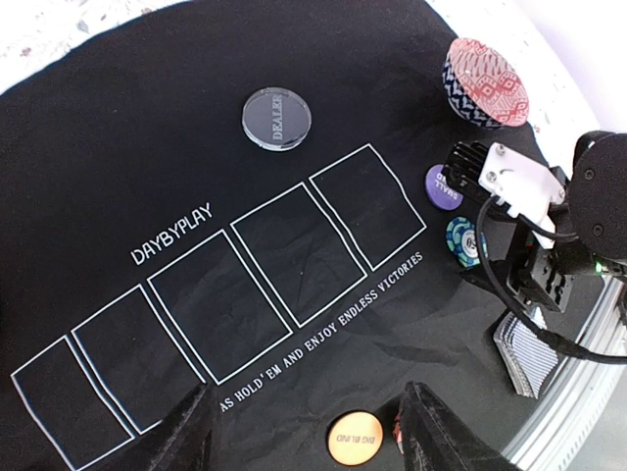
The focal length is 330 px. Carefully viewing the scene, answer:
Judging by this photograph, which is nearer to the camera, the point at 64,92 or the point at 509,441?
the point at 64,92

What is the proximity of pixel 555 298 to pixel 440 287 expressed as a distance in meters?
0.108

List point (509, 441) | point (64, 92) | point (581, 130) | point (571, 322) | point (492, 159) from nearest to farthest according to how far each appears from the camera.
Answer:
1. point (492, 159)
2. point (64, 92)
3. point (509, 441)
4. point (571, 322)
5. point (581, 130)

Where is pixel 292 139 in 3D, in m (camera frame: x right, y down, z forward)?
(-0.015, -0.077, 0.276)

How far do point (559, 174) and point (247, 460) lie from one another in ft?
1.080

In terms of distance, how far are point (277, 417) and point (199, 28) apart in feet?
1.188

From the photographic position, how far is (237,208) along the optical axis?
25.6 centimetres

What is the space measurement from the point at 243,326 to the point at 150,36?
0.287 metres

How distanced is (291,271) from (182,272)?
8.3cm

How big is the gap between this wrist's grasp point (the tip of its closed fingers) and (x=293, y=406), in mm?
164

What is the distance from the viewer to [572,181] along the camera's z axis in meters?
0.125

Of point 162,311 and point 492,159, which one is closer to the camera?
point 492,159

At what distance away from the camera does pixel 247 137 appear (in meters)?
0.271

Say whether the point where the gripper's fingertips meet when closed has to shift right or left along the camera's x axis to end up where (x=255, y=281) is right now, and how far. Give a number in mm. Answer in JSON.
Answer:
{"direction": "left", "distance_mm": 42}

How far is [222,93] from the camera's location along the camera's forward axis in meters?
0.274

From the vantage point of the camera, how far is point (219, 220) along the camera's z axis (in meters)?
0.251

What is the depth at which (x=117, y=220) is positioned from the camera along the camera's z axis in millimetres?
229

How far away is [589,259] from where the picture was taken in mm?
171

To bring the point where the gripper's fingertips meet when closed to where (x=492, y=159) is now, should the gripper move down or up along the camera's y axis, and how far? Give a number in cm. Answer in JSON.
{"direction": "up", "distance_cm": 9.9}

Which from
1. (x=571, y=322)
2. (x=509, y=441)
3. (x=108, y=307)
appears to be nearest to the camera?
(x=108, y=307)

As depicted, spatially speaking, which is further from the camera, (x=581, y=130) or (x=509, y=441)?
(x=581, y=130)

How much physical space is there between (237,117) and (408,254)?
191 millimetres

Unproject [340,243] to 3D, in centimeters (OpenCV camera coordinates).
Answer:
(2.4, 1.0, 27.2)

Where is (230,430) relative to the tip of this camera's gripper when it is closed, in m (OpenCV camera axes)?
(-0.061, 0.099, 0.125)

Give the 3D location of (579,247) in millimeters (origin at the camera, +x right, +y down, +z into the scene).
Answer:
(182, 11, 176)

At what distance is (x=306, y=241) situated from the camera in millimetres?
265

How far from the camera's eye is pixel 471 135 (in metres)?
0.341
